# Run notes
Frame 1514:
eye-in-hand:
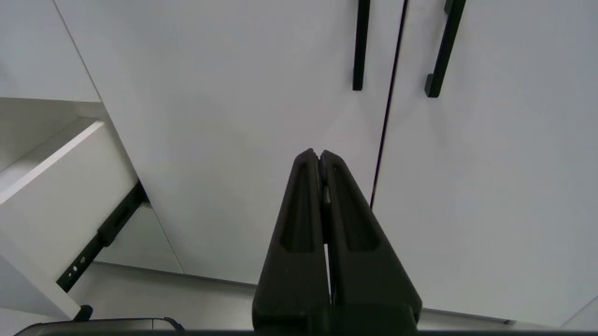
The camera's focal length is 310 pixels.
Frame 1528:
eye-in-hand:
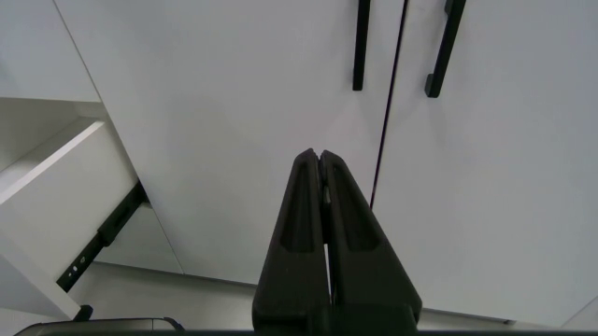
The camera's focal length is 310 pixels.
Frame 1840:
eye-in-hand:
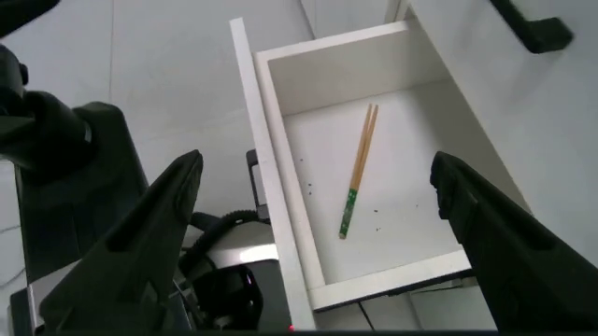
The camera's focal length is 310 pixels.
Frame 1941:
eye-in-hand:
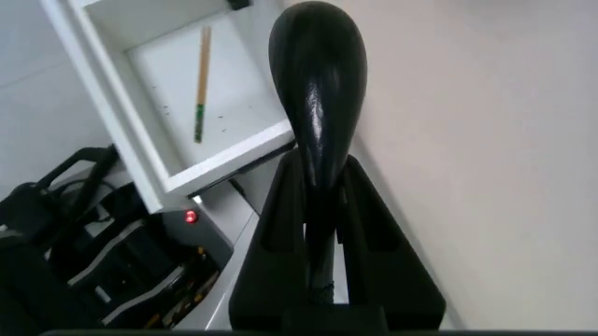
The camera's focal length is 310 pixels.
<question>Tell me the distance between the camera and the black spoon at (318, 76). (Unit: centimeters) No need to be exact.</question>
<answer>Approximately 10 cm.</answer>
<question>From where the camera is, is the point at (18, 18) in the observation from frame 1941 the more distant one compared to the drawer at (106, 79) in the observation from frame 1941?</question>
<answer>Yes</answer>
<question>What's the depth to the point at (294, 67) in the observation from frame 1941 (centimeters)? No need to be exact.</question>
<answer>It's 10 cm away.</answer>
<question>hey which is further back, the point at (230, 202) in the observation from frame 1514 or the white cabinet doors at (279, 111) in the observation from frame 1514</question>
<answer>The point at (230, 202) in the observation from frame 1514.</answer>
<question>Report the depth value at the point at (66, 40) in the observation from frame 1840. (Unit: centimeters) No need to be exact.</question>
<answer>I'd say 129 cm.</answer>
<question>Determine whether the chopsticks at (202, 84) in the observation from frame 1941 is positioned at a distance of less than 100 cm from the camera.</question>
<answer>Yes</answer>
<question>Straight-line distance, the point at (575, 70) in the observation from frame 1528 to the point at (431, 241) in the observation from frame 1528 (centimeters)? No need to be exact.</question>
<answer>About 30 cm apart.</answer>
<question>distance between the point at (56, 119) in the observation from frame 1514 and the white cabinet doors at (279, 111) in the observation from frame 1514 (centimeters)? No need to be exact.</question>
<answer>That's roughly 61 cm.</answer>
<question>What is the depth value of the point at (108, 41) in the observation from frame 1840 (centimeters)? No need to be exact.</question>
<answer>Estimated at 125 cm.</answer>
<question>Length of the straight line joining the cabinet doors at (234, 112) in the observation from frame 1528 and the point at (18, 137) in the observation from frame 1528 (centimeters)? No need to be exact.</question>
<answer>Straight line: 54 cm.</answer>
